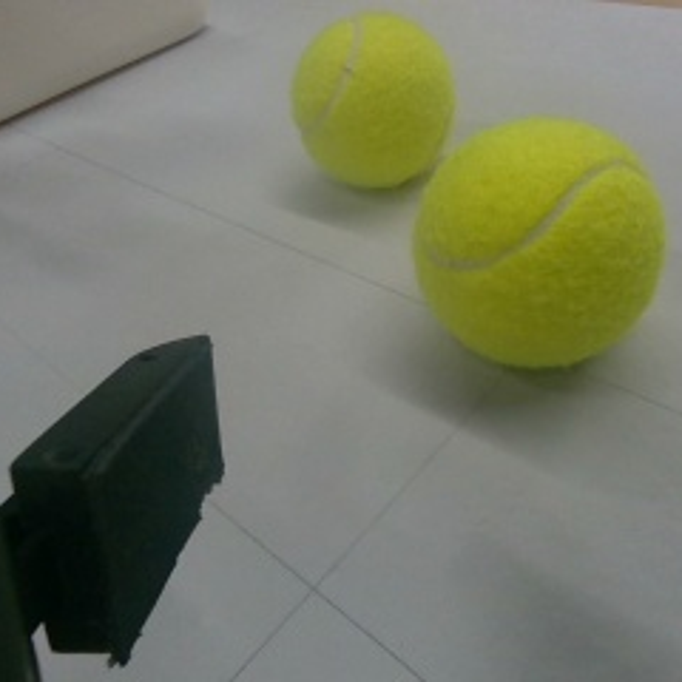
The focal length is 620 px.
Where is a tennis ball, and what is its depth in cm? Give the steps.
Location: (538, 223)
Edges: (413, 242), (663, 242)
Size in the image = 663 - 413 = 250 px
Physical size ≈ 6.1 cm
Distance = focal length × physical size / size in the image = 620 × 6.1 / 250 = 15.1 cm
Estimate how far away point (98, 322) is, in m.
0.226
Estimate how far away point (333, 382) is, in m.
0.189
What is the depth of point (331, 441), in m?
0.173
